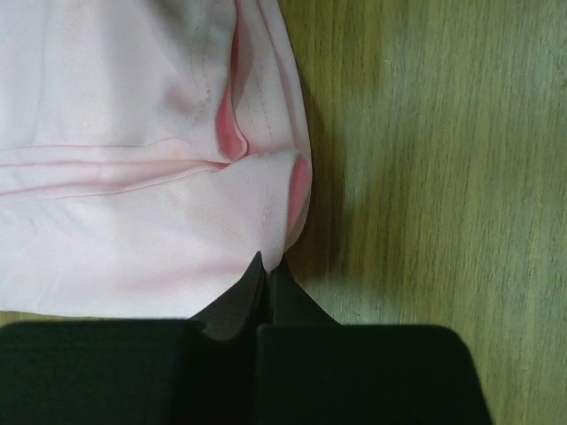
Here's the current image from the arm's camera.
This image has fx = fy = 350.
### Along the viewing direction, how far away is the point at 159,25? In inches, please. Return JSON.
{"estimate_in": 6.4}

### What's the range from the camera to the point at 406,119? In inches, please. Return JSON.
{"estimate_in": 5.4}

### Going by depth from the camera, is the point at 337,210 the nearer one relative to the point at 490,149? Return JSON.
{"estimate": false}

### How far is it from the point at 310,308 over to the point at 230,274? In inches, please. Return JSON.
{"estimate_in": 3.8}

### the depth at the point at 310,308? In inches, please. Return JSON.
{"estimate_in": 3.4}

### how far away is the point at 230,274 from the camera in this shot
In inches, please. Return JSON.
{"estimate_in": 6.9}

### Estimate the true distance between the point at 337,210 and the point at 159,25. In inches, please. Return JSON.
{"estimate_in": 4.7}

